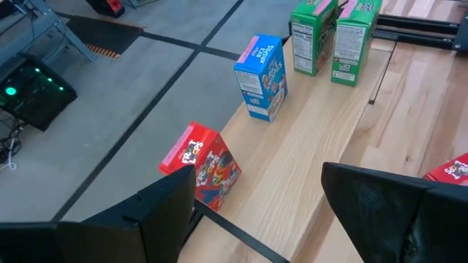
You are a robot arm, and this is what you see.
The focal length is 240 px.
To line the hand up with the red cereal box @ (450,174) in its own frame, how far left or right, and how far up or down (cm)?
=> 28.6 cm to the right, 10.8 cm down
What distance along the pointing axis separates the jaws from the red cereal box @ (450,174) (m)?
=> approximately 0.190 m
